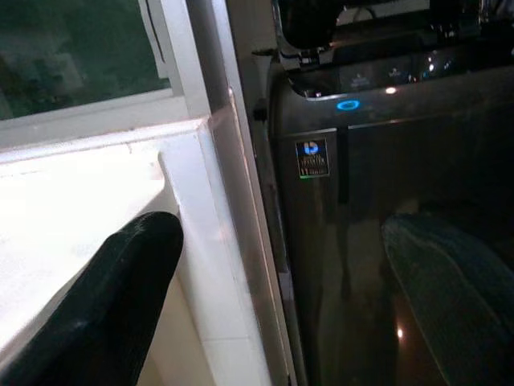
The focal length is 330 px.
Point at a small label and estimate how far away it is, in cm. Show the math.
Position in the image: (311, 152)
Edge pixels: (310, 140), (314, 177)
Size in the image = √((314 - 310)² + (177 - 140)²) = 37 px
Physical size ≈ 5.5 cm
Distance from the camera = focal length · physical size / size in the image = 330 · 5.5 / 37 = 49.1 cm
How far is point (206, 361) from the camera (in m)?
0.43
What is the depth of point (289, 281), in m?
0.56
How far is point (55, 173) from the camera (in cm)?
34.5
